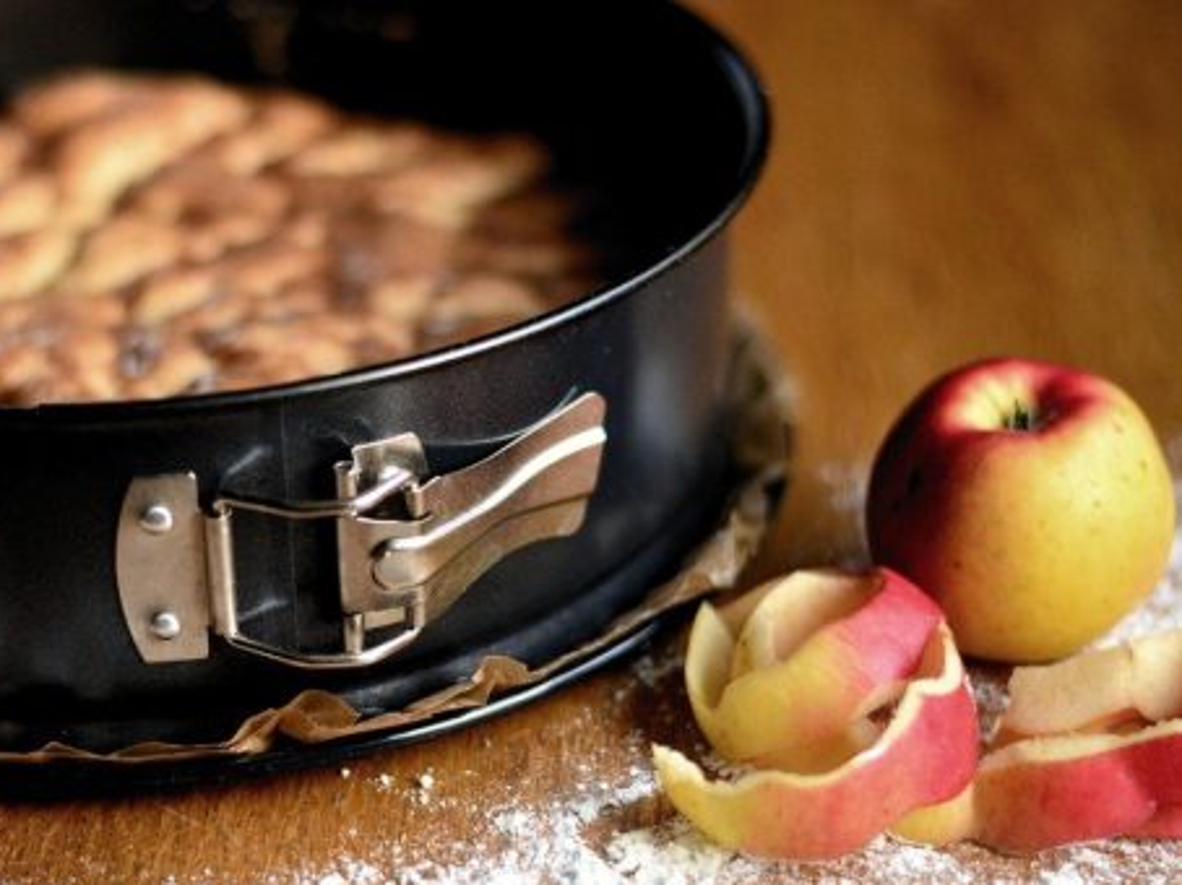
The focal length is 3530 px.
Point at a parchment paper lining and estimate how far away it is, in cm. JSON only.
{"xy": [331, 711], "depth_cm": 68.1}
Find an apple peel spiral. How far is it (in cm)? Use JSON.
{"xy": [1144, 745], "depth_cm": 65.8}
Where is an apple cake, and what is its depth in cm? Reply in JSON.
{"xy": [108, 251], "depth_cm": 80.1}
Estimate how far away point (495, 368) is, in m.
0.66
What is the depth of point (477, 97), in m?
0.90
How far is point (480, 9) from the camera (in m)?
0.89
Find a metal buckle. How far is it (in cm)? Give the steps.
Position in the image: (371, 540)
Edges: (121, 602), (594, 477)
Span in the image = √((594 - 121)² + (602 - 477)²) = 489 px
True span ≈ 9.2 cm
Depth = focal length · true span / span in the image = 3530 · 9.2 / 489 = 66.4 cm
